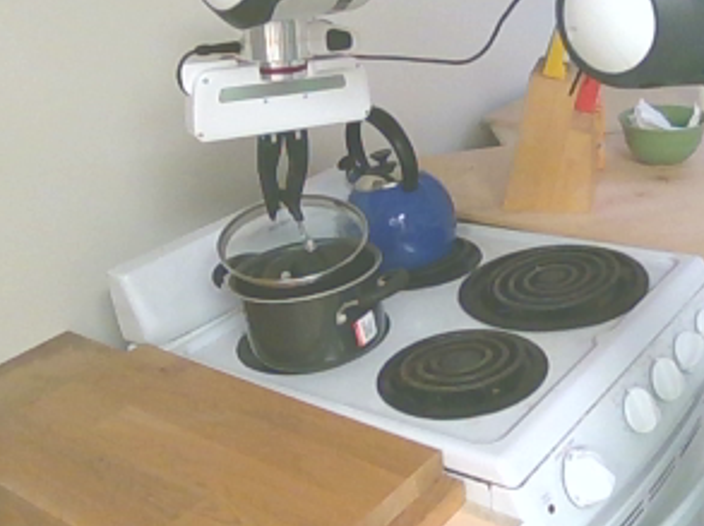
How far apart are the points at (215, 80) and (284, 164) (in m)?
0.128
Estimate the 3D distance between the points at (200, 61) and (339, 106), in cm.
15.6
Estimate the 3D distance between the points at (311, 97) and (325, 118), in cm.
2.9
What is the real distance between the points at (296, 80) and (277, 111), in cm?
3.9
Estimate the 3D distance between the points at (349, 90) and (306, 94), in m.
0.050
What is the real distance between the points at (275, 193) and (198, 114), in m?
0.125
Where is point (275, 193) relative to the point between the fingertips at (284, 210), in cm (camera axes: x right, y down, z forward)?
-0.6, -1.7, -2.4
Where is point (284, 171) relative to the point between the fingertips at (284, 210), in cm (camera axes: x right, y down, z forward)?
0.2, -4.2, -1.2
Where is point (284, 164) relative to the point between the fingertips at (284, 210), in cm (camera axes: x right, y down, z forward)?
0.3, -4.9, -1.7
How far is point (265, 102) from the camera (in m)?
1.004
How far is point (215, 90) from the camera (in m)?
0.975
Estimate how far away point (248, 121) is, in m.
1.002
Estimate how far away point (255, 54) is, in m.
0.969
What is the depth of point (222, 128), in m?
0.990
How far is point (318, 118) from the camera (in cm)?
103.9
